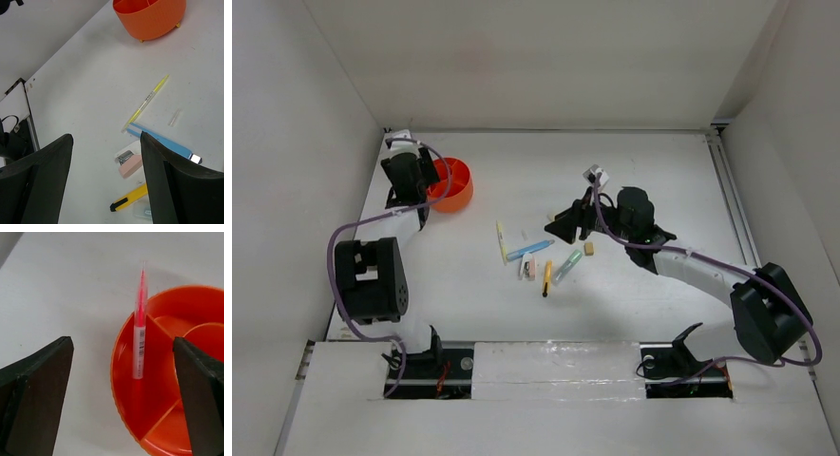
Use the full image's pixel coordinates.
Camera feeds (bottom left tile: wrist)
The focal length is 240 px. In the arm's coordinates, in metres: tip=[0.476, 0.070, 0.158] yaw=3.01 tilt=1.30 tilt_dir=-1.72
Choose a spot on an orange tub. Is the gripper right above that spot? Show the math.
Orange tub: pixel (223, 349)
Going straight down, the gripper lands at: (121, 360)
Offset right in the picture ~ 0.076 m
Offset up in the picture ~ 0.004 m
Picture right, in the arm's axes = (cos(yaw), sin(yaw)) = (cos(3.01), sin(3.01)) = (-0.991, 0.131)
Picture up, in the arm's axes = (-sin(yaw), cos(yaw)) = (-0.131, -0.991)
Move = offset right * picture right + offset up * picture up = 0.076 * (-0.991, 0.131) + 0.004 * (-0.131, -0.991) = (-0.076, 0.006) m
New position = tip + move = (0.476, 0.070) + (-0.076, 0.006) = (0.400, 0.076) m
Length of the move = sqrt((-0.076)**2 + 0.006**2) = 0.076 m
Lined up (within 0.02 m)? 0.076 >= 0.02, so no
